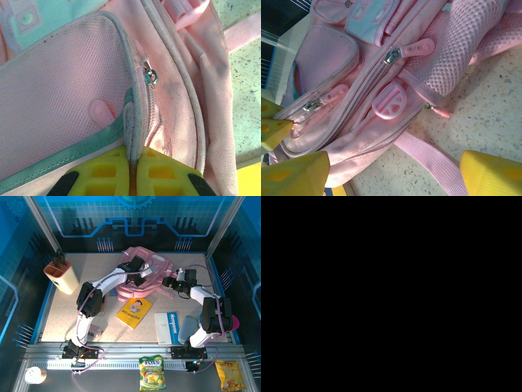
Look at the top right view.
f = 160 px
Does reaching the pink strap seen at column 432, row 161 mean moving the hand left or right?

Right, as far as I can tell.

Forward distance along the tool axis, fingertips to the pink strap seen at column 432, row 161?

About 5.3 cm, forward only.

